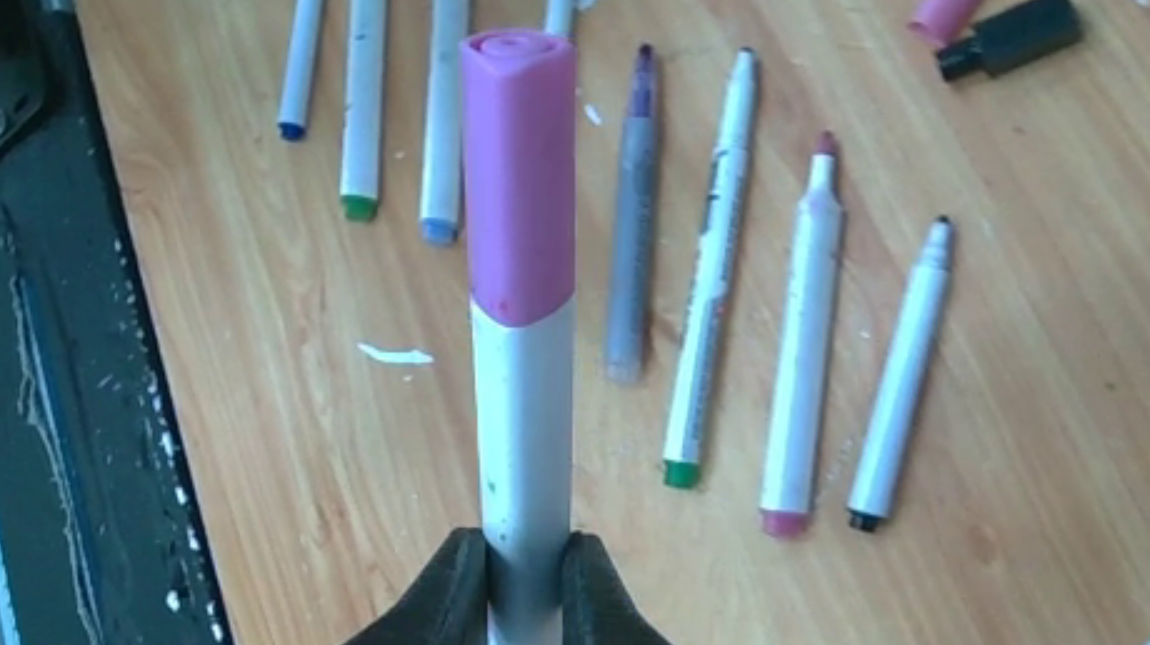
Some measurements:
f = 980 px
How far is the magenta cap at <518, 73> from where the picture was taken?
9.7 centimeters
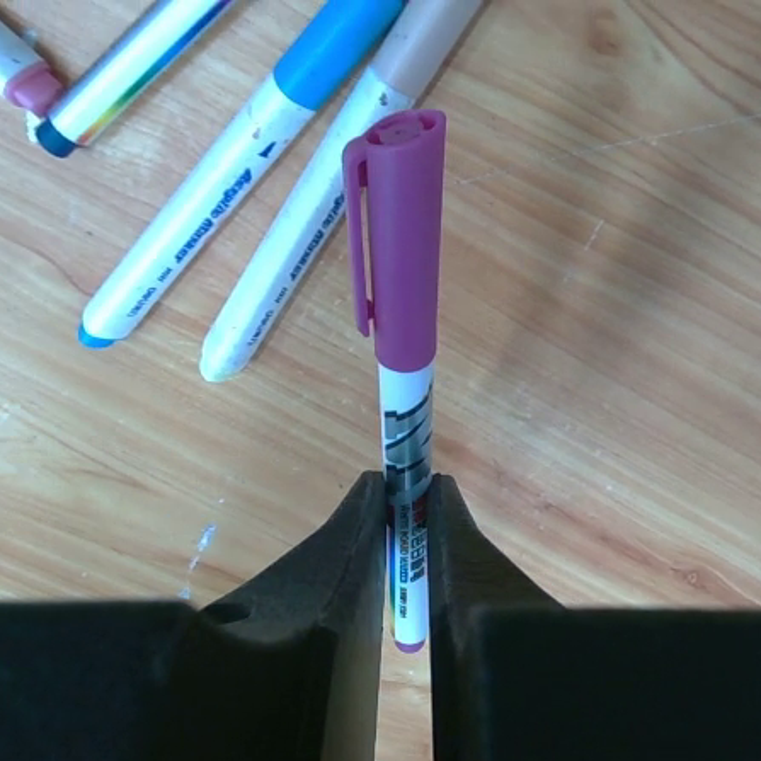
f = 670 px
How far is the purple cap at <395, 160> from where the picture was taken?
9.0 centimeters
